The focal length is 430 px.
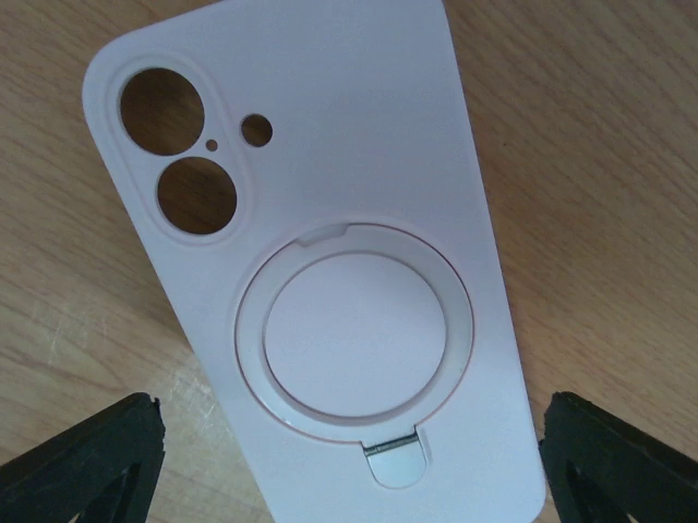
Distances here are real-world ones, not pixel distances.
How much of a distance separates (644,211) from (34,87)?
0.494 ft

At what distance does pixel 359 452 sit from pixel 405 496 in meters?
0.020

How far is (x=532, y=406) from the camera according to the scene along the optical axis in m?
0.124

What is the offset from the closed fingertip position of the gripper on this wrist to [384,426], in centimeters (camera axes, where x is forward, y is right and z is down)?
(1.3, 0.9, 0.7)

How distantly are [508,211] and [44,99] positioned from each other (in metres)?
0.113

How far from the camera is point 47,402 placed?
0.380 feet

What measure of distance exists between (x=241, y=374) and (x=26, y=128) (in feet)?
0.247

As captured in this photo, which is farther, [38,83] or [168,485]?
[168,485]

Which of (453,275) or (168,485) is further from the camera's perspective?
(168,485)

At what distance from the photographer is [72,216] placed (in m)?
0.103

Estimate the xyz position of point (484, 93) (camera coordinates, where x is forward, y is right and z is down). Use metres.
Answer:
(0.100, 0.033, -0.040)

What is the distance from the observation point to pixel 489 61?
9.8cm

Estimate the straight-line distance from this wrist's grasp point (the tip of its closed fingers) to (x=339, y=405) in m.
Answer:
0.012

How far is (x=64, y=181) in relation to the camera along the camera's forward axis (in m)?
0.100

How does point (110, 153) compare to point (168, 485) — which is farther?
point (168, 485)

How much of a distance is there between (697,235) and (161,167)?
0.441 ft

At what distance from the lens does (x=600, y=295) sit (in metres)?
0.116

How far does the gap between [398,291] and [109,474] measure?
0.221 feet

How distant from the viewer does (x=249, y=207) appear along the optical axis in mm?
90

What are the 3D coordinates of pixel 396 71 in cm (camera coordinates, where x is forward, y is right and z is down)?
(8.7, 1.0, -3.9)

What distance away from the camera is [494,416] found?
112 millimetres

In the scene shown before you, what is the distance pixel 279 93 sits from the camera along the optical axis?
0.087 metres

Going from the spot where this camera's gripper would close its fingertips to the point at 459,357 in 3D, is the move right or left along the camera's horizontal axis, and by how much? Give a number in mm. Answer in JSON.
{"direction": "right", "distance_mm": 27}

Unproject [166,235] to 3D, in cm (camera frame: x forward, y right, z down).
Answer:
(9.1, -3.8, -0.6)

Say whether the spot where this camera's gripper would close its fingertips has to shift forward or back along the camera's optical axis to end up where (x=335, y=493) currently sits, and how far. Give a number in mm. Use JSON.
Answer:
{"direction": "forward", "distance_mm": 19}
